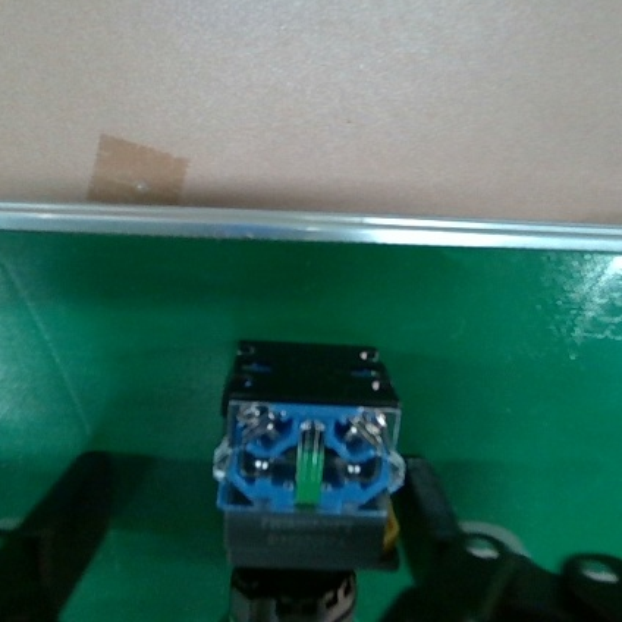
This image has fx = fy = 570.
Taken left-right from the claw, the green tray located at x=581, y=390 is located 9 centimeters right.
